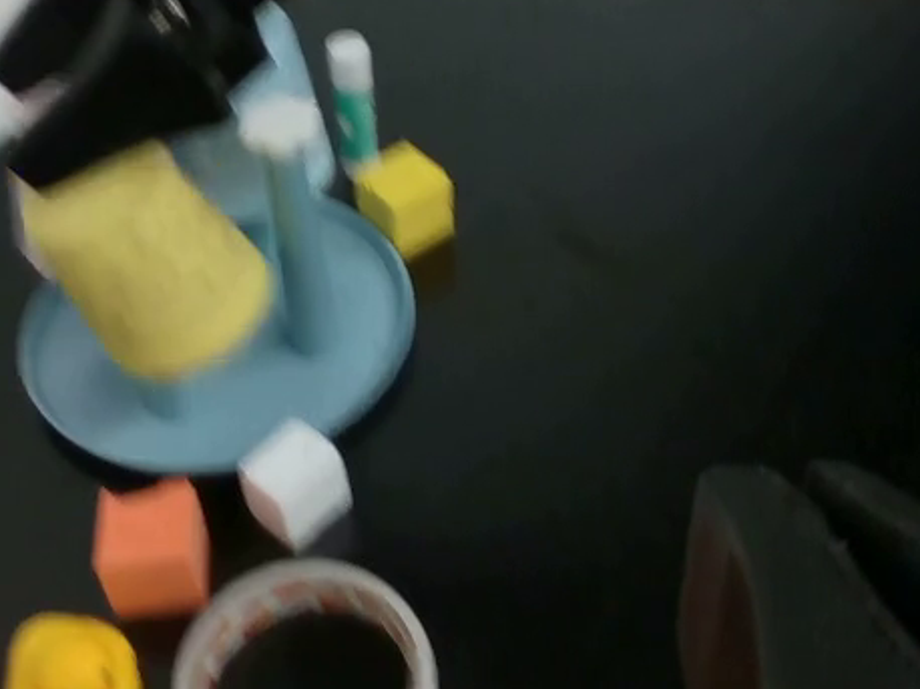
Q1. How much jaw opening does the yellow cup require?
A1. 6.7 cm.

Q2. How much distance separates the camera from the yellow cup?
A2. 48.1 cm.

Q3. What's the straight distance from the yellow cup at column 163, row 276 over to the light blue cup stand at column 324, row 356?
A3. 14.5 cm.

